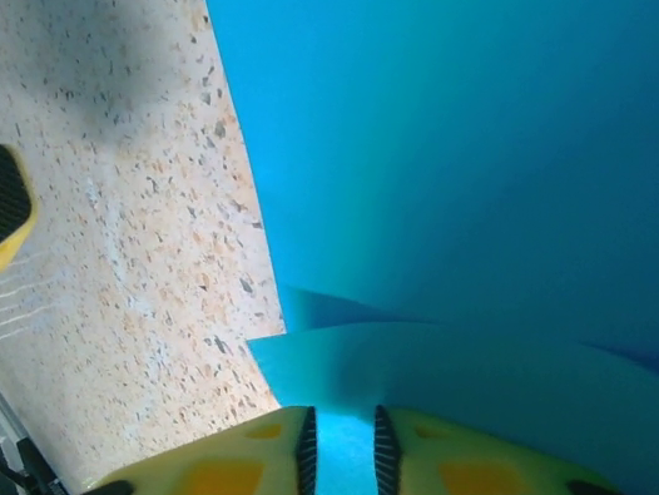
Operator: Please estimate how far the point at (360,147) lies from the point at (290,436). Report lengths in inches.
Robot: 1.8 in.
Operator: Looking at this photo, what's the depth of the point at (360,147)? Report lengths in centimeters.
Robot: 7.7 cm.
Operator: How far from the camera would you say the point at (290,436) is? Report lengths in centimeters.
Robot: 7.5 cm.
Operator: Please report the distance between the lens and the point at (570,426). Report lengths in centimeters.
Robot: 6.4 cm.
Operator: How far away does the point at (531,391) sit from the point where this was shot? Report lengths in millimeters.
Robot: 68 mm.
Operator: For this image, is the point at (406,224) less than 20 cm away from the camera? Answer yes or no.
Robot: Yes.
